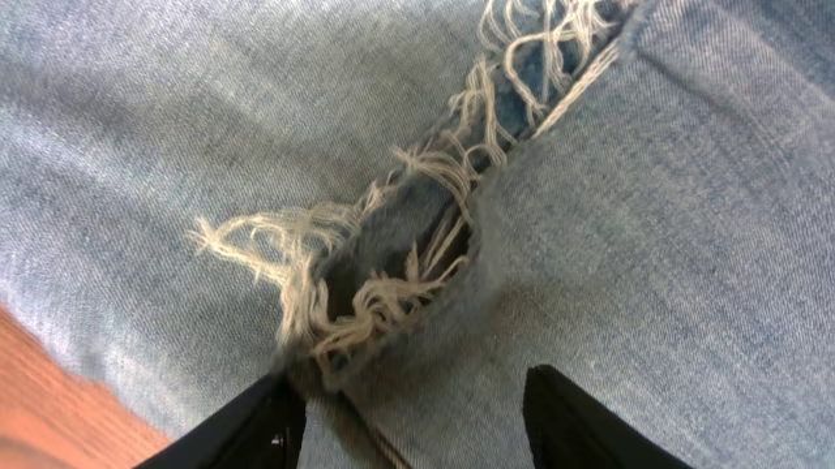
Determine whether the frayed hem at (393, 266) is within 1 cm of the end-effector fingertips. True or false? False.
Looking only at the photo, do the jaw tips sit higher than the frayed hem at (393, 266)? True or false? False.
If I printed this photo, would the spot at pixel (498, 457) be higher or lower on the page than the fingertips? Lower.
